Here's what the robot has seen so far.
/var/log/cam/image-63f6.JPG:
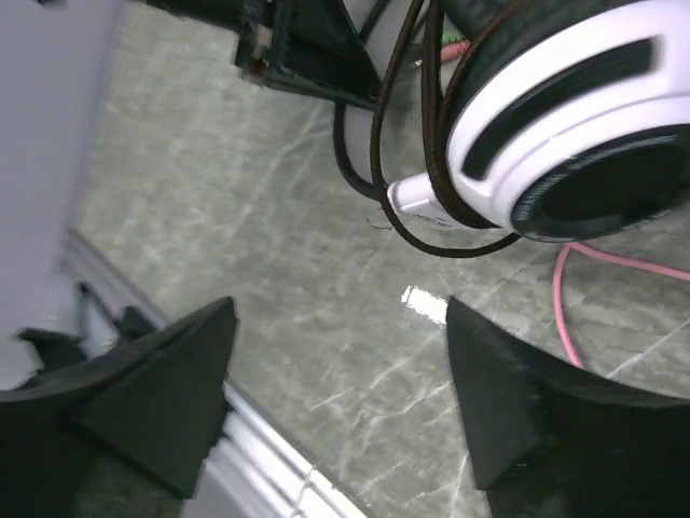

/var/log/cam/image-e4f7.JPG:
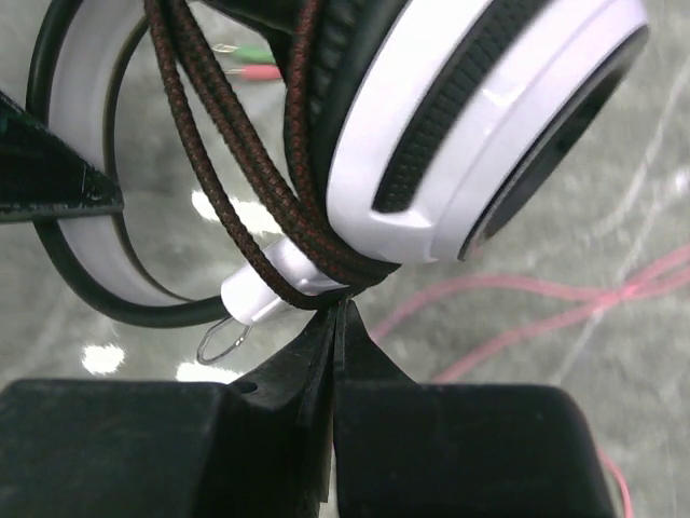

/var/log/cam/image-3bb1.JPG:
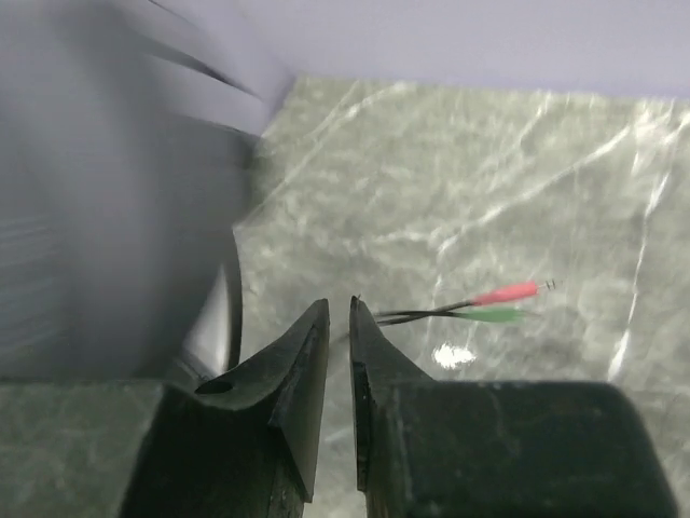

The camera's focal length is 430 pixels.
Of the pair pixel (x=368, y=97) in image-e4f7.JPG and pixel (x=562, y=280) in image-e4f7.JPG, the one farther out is pixel (x=562, y=280) in image-e4f7.JPG.
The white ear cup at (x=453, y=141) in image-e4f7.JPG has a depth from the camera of 7.6cm.
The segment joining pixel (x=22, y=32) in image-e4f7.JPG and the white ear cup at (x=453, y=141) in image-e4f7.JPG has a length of 30.6cm.
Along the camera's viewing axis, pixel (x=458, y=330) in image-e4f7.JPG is 27.1cm out.
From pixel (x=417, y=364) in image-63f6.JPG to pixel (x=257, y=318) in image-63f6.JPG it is 16.2cm.
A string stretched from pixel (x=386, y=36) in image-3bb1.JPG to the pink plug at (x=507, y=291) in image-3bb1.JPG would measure 27.1cm.
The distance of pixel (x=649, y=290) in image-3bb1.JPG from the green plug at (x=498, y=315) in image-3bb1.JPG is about 9.2cm.
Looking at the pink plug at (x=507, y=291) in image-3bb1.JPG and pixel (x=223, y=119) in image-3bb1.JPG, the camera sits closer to the pink plug at (x=507, y=291) in image-3bb1.JPG.
